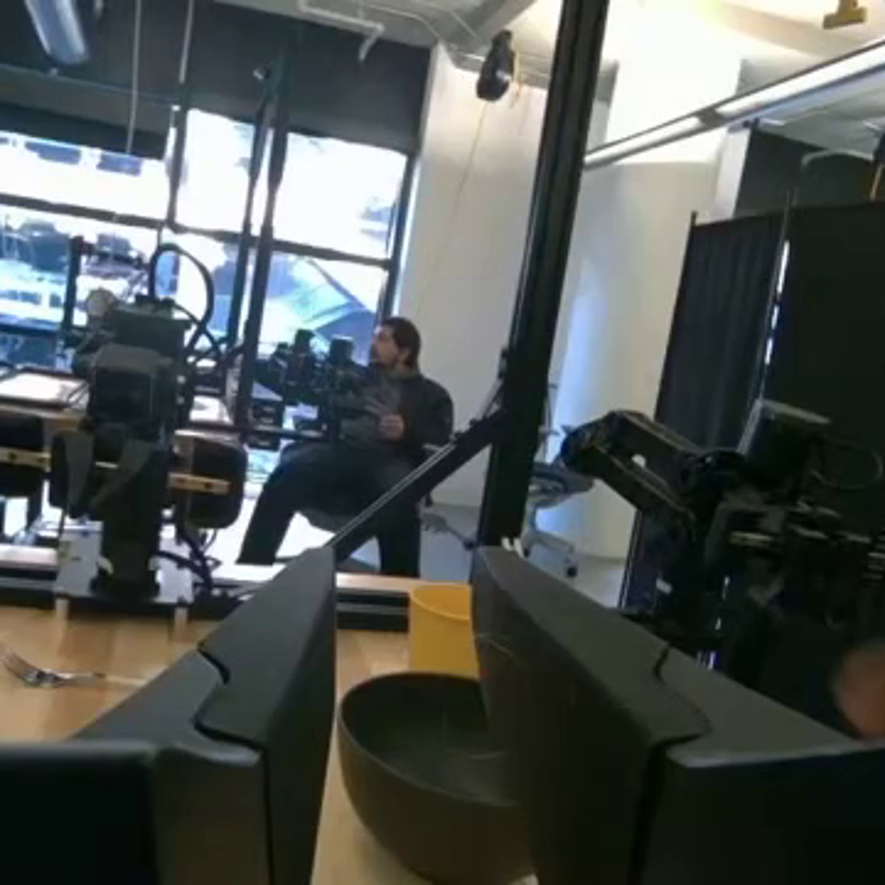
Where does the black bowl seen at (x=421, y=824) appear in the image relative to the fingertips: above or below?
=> below
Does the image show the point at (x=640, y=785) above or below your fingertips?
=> below
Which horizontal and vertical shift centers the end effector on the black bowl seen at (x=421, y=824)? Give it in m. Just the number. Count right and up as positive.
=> (0.031, -0.256)
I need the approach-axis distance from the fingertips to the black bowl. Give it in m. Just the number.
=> 0.213
